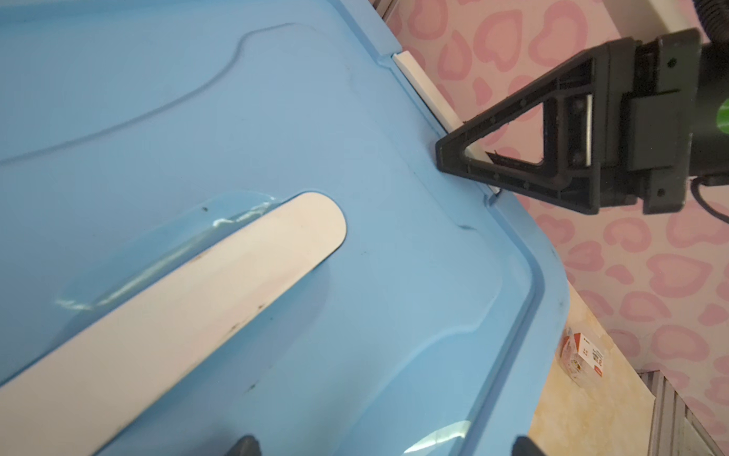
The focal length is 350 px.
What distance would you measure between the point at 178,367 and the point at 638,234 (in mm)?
612

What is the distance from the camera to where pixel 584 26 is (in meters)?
0.448

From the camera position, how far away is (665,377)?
556 millimetres

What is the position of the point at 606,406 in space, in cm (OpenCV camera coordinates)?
(33.5, 23.0, 45.6)

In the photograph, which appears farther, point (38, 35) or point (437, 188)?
point (437, 188)

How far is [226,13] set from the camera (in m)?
0.160

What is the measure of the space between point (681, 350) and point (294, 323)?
0.686 m

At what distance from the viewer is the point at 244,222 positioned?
12.4 centimetres

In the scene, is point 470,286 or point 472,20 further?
point 472,20

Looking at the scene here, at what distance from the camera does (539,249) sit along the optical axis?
19.5 centimetres

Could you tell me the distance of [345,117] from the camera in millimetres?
170

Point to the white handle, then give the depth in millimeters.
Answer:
(152, 344), 95 millimeters

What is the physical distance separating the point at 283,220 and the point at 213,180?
0.086ft

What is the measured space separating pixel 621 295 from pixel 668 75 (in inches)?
21.42

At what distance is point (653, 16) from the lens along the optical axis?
15.0cm

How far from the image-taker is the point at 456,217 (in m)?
0.180

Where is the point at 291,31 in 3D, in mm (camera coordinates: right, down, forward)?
(-34, -86, 175)

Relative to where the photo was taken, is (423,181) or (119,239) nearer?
(119,239)
